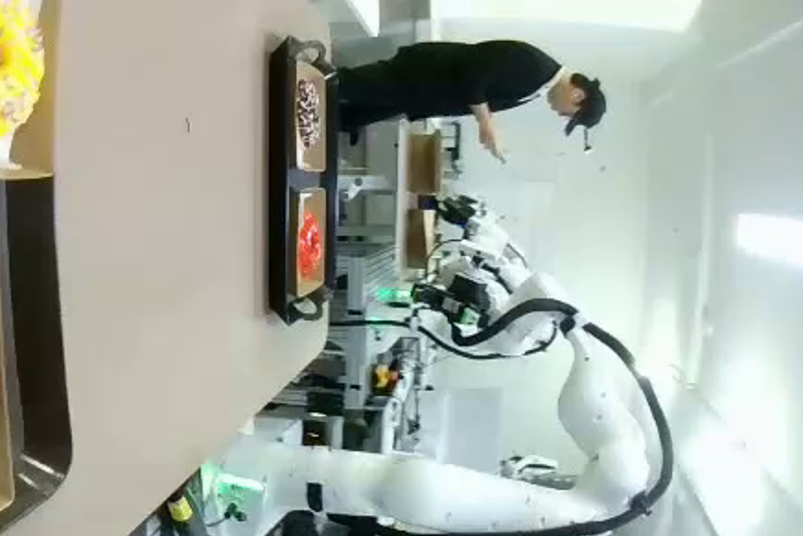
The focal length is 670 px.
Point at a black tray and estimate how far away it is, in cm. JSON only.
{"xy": [288, 179], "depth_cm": 83.8}
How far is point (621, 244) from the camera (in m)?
4.426
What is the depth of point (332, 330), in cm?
270.1
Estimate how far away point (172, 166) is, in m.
0.601
